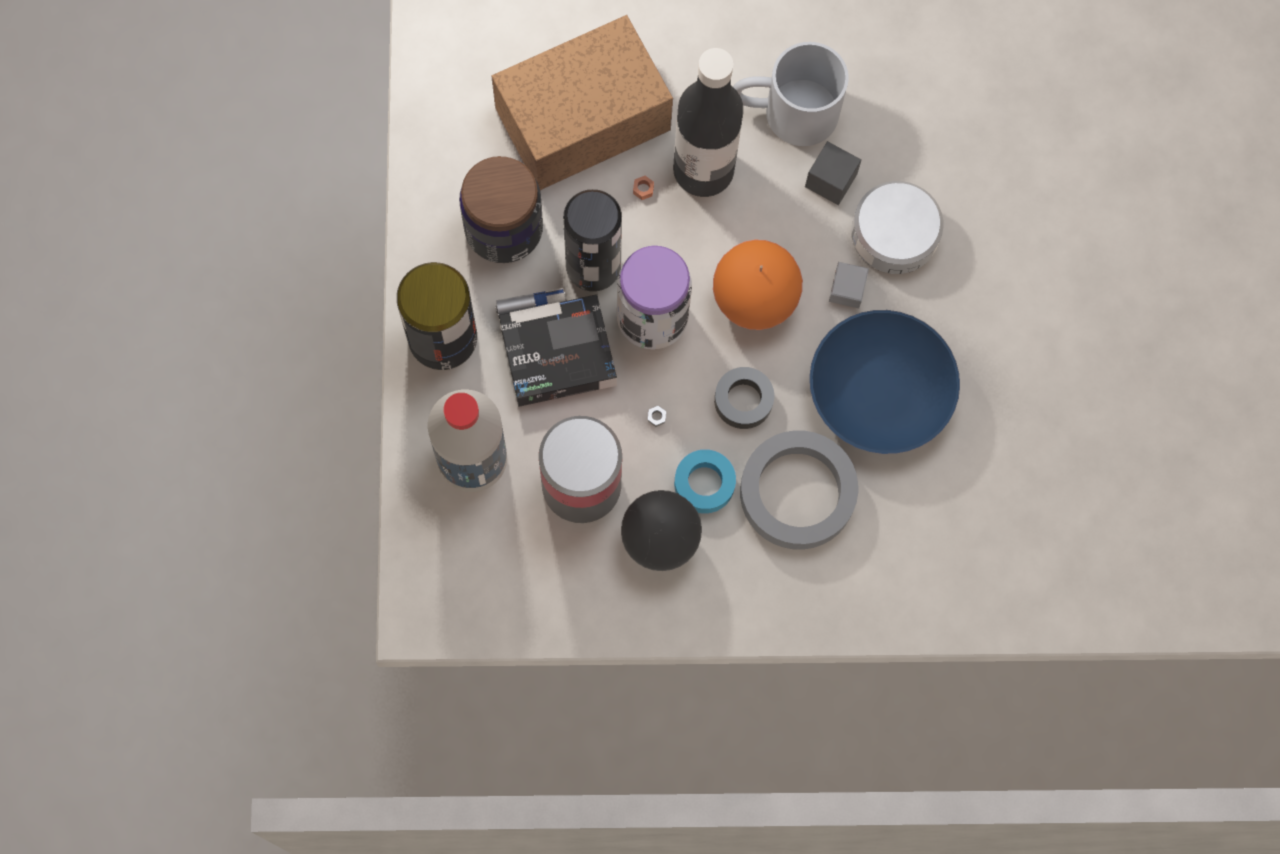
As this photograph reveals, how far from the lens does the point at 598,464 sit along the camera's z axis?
1.839 meters

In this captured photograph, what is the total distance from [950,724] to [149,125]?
4.274 ft

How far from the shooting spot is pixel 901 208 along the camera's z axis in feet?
6.531

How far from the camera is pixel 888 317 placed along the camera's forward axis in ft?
6.455

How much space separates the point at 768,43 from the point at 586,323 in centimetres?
35.2

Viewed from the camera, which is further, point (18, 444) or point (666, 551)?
point (18, 444)

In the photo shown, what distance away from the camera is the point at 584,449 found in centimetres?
184.3

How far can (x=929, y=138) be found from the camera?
2.049 metres

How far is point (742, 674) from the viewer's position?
2.591 m

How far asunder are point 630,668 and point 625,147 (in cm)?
80.0

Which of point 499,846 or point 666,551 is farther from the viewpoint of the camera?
point 666,551

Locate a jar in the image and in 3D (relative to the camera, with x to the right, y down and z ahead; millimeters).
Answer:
[501, 209], at (-127, -199, 1920)

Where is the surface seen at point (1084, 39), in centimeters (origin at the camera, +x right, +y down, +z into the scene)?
(44.2, -38.5, 208.1)

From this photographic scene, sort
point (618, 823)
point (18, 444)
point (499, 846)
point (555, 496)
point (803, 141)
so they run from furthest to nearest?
point (18, 444) → point (803, 141) → point (555, 496) → point (499, 846) → point (618, 823)

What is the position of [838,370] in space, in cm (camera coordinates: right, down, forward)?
(18.7, -5.3, 197.5)

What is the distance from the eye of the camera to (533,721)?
8.435 ft

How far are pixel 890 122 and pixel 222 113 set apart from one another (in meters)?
1.092

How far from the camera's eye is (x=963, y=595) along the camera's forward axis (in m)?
1.925
